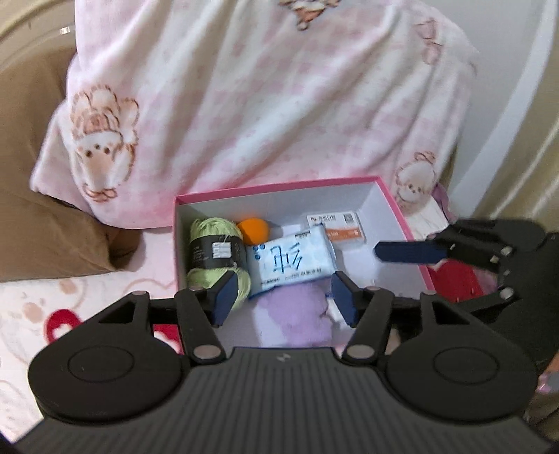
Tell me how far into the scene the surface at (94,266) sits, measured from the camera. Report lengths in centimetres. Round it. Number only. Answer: 29
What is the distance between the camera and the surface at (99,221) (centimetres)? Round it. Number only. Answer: 30
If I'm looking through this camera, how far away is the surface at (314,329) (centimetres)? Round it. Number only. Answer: 30
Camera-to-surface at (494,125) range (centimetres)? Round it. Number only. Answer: 65
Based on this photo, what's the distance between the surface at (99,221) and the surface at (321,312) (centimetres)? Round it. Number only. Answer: 33
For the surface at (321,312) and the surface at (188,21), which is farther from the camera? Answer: surface at (321,312)
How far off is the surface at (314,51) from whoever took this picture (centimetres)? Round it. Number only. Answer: 26
